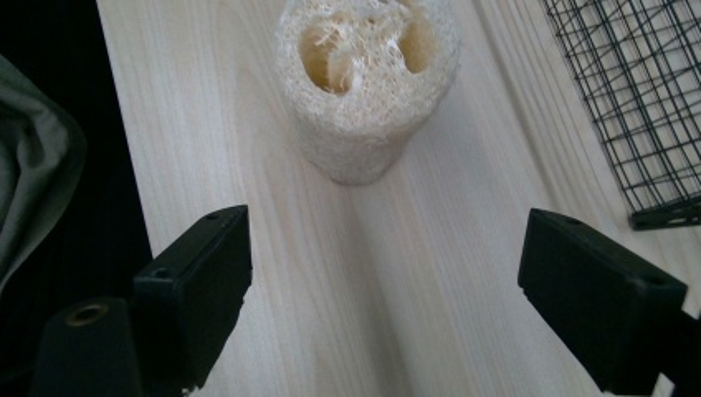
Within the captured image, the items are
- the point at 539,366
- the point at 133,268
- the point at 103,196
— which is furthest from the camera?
the point at 103,196

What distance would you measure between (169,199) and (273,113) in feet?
0.23

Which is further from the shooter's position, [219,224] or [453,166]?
[453,166]

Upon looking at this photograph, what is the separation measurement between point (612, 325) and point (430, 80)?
3.25 inches

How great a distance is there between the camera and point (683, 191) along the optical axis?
188 millimetres

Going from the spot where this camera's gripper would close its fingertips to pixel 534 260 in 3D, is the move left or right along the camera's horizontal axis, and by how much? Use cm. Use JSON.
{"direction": "right", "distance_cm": 3.8}

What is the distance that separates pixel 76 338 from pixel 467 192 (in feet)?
0.56

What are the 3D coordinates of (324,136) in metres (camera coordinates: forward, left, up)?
(0.127, 0.008, 0.022)

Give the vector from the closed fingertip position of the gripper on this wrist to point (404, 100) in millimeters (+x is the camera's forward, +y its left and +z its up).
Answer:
(4, -9, 40)

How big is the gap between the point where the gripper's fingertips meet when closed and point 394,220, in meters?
0.07

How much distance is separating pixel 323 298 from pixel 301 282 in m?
0.01

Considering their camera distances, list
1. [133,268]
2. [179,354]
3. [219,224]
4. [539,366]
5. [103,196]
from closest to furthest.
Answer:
1. [179,354]
2. [219,224]
3. [539,366]
4. [133,268]
5. [103,196]

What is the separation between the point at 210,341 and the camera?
0.243 ft

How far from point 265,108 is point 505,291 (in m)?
0.16

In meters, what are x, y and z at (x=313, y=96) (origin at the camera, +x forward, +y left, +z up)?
(0.115, 0.011, 0.033)

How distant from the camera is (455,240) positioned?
0.605 feet

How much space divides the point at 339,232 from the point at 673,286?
0.14 meters

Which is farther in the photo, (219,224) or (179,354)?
(219,224)

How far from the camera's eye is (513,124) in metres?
0.19

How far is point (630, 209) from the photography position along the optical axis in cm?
18.7

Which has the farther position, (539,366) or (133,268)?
(133,268)

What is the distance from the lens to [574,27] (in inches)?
7.93

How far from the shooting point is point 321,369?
17.5 cm

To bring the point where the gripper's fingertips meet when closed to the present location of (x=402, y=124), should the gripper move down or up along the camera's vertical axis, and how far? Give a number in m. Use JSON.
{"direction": "up", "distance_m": 0.033}

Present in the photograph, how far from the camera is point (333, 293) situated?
18.1 cm

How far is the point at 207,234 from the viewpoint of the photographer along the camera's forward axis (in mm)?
81

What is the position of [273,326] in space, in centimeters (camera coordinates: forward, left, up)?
(17.8, 3.7, -6.3)
